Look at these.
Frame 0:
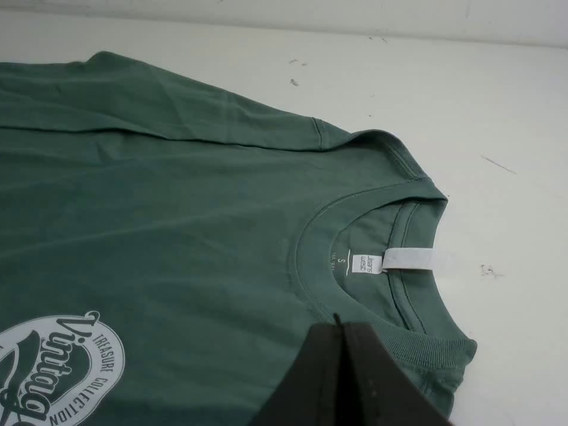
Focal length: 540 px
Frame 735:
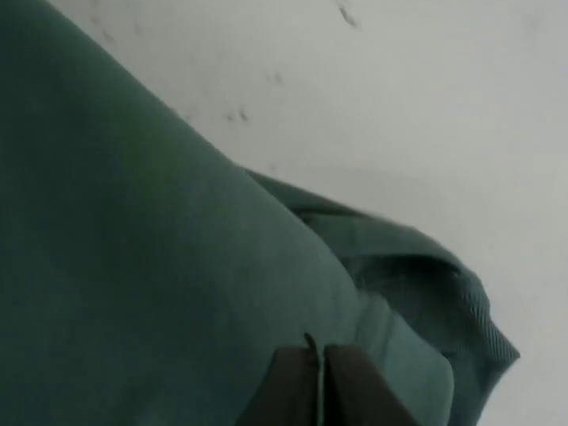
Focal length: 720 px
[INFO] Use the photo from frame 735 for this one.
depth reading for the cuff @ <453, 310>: 22 cm
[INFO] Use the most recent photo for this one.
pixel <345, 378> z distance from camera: 10 cm
